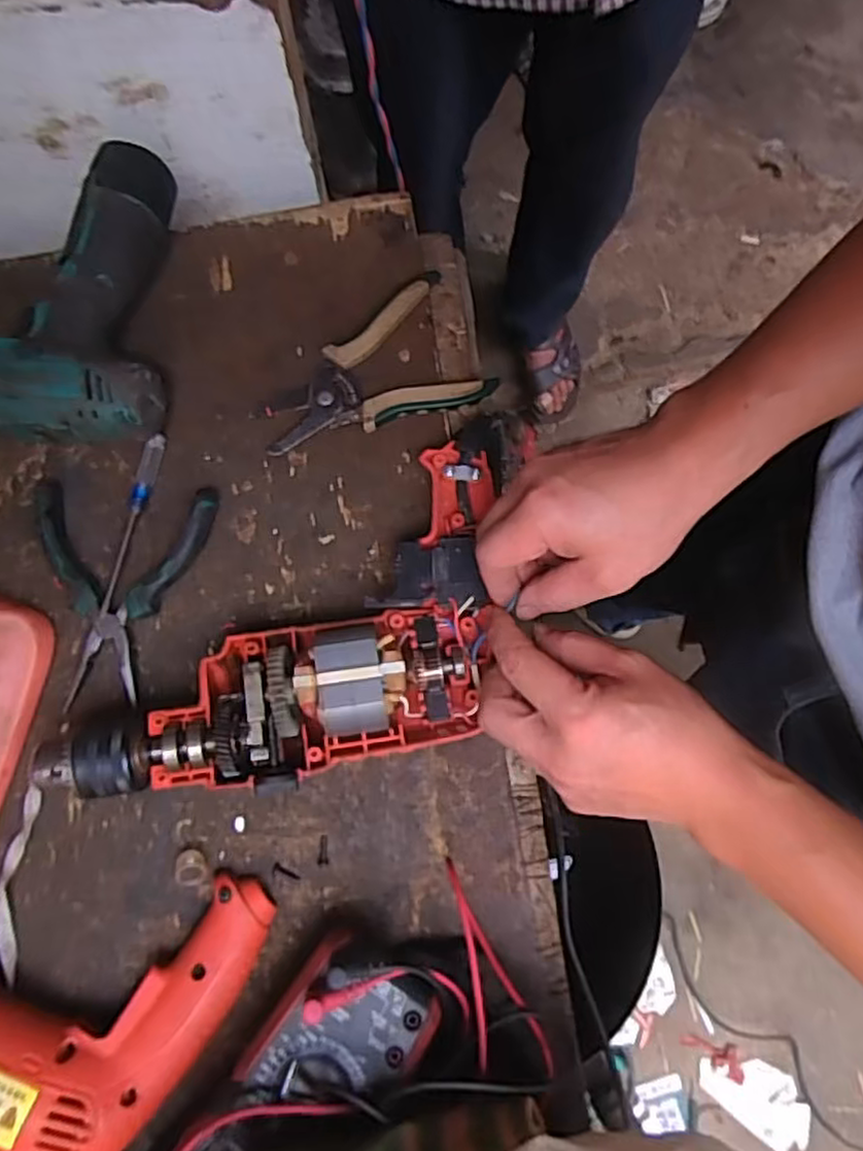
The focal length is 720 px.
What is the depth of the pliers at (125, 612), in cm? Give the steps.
Opposite edges: (43, 480), (135, 703)
Physical size parallel to the image plane ≈ 15.2 cm
Size in pixels = √((135 − 43)² + (703 − 480)²) = 241 px
Depth = focal length × physical size / size in pixels = 720 × 15.2 / 241 = 45.4 cm
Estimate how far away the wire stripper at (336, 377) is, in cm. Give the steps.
Opposite edges: (436, 272), (271, 456)
Physical size parallel to the image plane ≈ 16.7 cm
Size in pixels = √((436 − 271)² + (456 − 272)²) = 247 px
Depth = focal length × physical size / size in pixels = 720 × 16.7 / 247 = 48.7 cm
